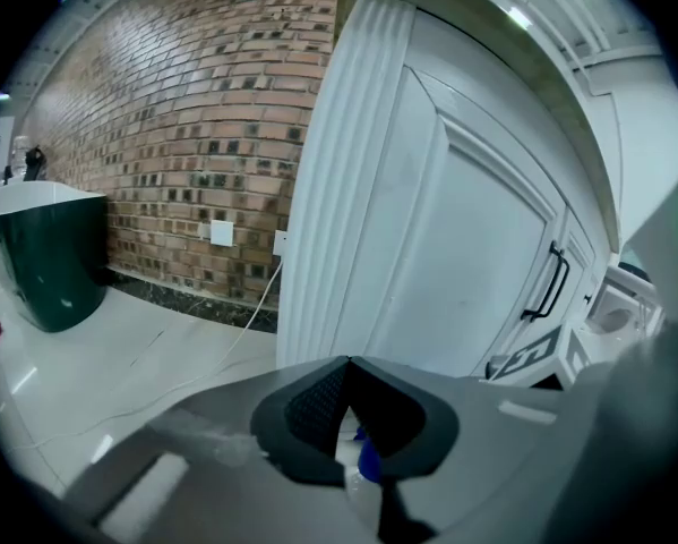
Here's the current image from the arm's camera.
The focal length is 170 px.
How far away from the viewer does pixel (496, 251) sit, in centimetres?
13.2 centimetres
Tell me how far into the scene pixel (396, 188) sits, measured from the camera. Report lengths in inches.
4.1 inches
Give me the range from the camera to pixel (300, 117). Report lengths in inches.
16.5 inches
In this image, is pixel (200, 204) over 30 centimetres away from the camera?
yes
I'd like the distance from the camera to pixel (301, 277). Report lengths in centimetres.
12.2 centimetres
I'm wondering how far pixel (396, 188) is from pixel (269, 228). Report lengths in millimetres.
528 millimetres
